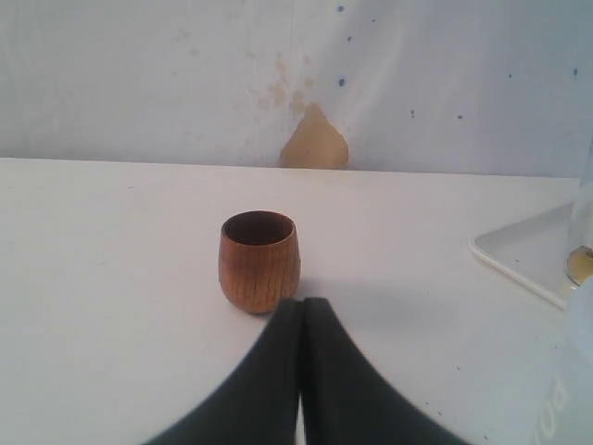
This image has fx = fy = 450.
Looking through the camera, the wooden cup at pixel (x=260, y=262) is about thirty-eight centimetres away.
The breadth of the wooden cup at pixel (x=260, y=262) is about seven centimetres.
